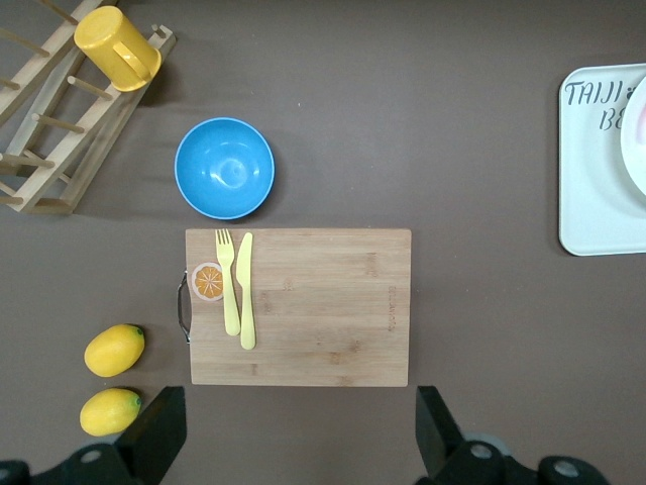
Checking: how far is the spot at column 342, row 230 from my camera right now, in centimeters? around 56.5 cm
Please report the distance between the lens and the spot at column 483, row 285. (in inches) around 22.9 in
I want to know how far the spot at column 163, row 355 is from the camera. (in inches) around 23.7 in
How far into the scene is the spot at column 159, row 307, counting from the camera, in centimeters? around 59.6 cm
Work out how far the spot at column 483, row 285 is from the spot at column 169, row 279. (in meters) around 0.474 m
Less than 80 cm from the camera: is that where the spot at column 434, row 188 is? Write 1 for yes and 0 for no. 1
